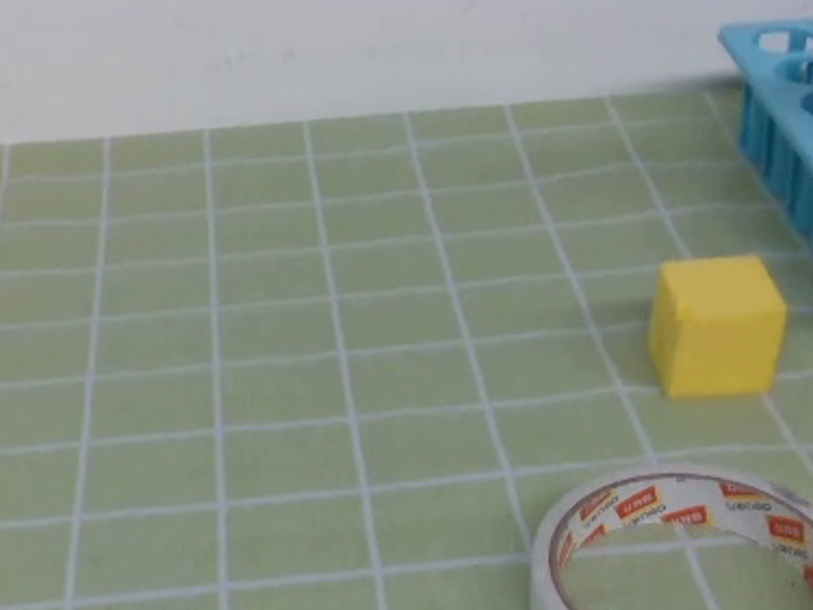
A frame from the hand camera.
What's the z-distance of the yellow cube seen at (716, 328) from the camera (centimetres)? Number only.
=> 46.1
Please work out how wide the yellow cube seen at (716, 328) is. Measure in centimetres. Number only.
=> 4.7
